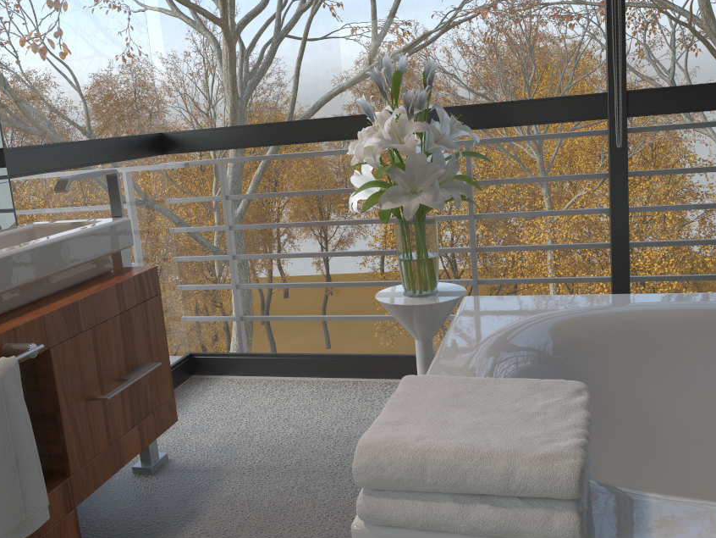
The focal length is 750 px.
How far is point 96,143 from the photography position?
2698 millimetres

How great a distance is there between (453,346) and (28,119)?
12695mm

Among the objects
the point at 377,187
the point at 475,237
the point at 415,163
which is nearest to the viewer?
the point at 415,163

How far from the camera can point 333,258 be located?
17.0ft

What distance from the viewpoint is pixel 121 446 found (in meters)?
1.98

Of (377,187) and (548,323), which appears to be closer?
(548,323)

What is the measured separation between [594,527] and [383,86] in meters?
1.61

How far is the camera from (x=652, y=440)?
1978 mm

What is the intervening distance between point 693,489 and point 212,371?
2.06 metres

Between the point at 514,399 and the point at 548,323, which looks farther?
the point at 548,323

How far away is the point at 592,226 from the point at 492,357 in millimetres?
31202

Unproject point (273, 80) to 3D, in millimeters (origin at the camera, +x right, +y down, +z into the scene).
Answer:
(-594, -1331, 5250)

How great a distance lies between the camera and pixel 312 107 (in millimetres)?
15350

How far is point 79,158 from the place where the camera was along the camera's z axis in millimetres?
2606

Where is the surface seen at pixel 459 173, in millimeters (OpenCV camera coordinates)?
(345, -327, 2575)

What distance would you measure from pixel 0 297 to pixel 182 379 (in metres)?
1.62

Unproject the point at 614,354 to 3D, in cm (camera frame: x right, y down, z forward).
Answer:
(68, 23, 203)

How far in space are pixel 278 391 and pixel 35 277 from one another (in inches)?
58.2

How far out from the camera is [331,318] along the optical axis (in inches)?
285

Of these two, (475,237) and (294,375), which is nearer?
(294,375)

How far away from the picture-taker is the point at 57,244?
1832mm

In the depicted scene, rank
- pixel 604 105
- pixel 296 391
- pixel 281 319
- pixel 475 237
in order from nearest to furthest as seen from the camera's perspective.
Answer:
1. pixel 604 105
2. pixel 296 391
3. pixel 475 237
4. pixel 281 319

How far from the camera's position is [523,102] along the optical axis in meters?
2.75
